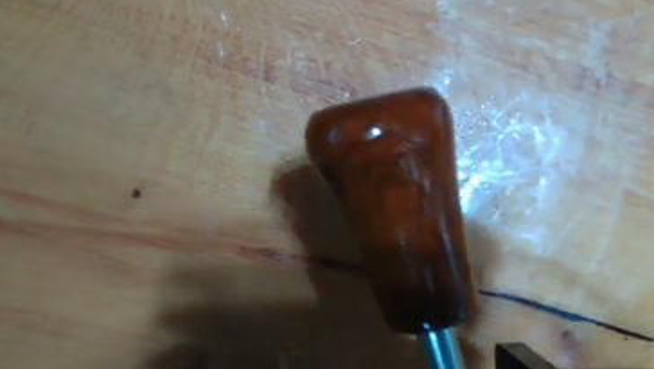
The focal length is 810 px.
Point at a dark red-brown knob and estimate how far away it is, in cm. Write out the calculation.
Location: (381, 141)
Opposite edges: (371, 100), (421, 332)
Size in pixels = √((421 - 371)² + (332 - 100)²) = 237 px
Real size ≈ 6.7 cm
Distance from the camera = focal length × real size / size in pixels = 810 × 6.7 / 237 = 22.9 cm
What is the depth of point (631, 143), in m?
0.35
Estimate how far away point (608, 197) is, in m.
0.35
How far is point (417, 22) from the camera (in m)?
0.36
